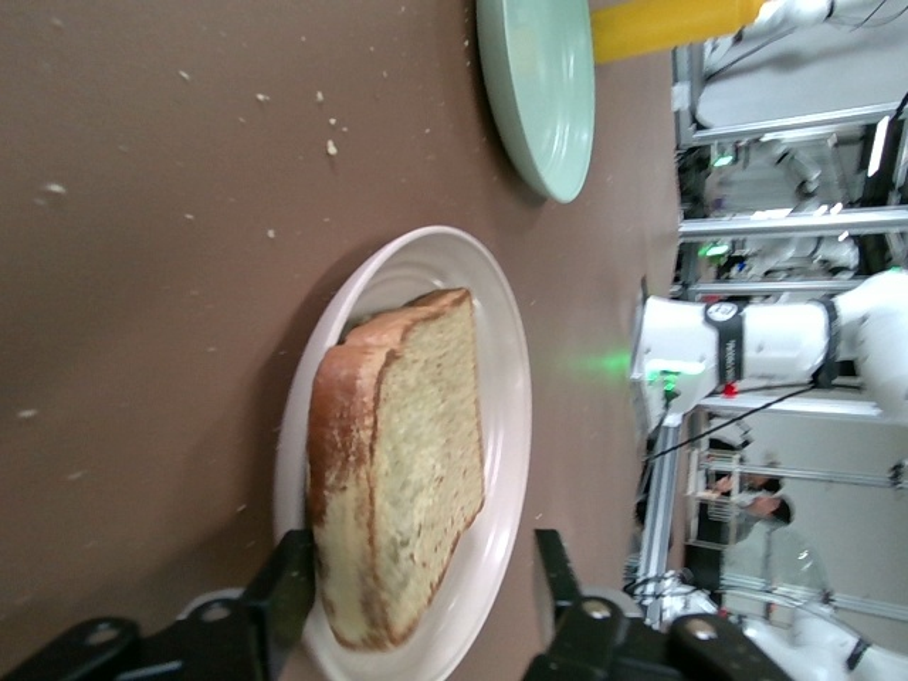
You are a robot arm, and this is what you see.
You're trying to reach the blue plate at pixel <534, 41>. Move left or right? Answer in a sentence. In the photo, the blue plate at pixel <534, 41> is found to the right of the gripper.
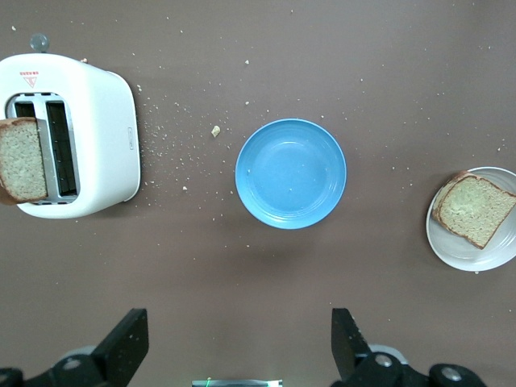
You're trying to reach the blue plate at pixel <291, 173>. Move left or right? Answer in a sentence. In the photo, the blue plate at pixel <291, 173> is found to the right of the gripper.
